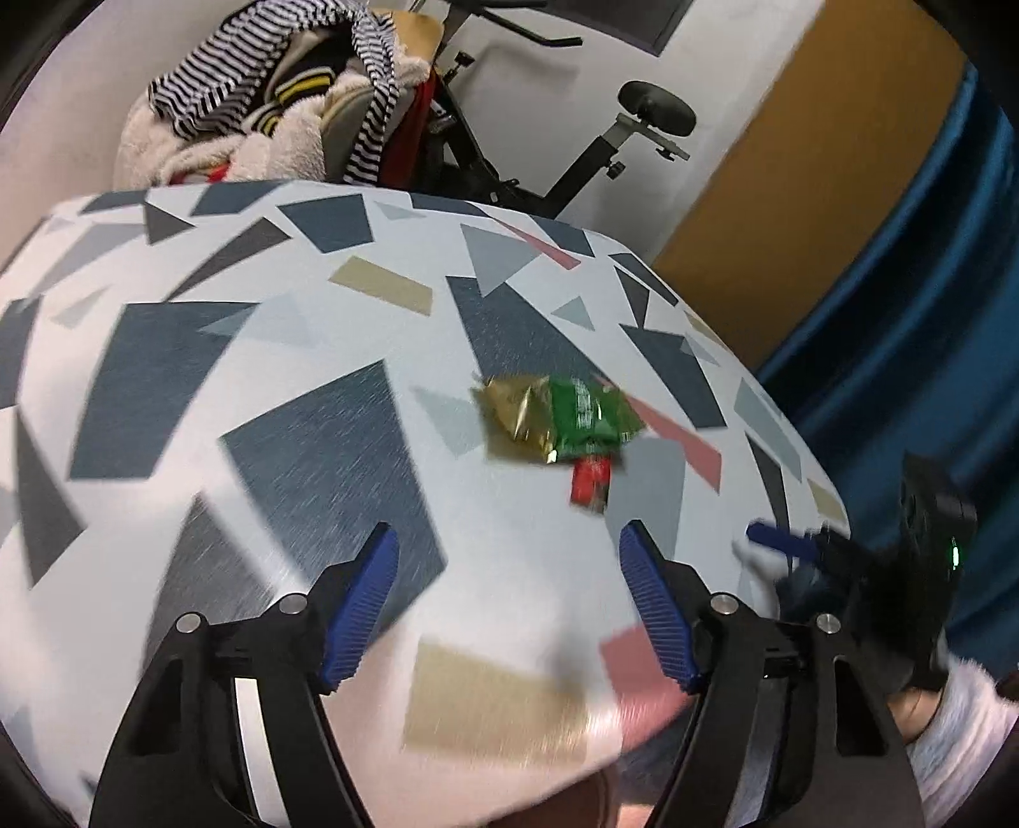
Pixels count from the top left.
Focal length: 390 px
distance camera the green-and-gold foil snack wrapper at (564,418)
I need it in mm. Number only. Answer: 237
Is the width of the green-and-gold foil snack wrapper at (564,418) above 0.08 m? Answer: no
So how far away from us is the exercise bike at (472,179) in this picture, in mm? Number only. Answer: 800
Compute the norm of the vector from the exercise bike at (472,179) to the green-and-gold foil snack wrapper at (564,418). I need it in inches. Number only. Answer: 32.0
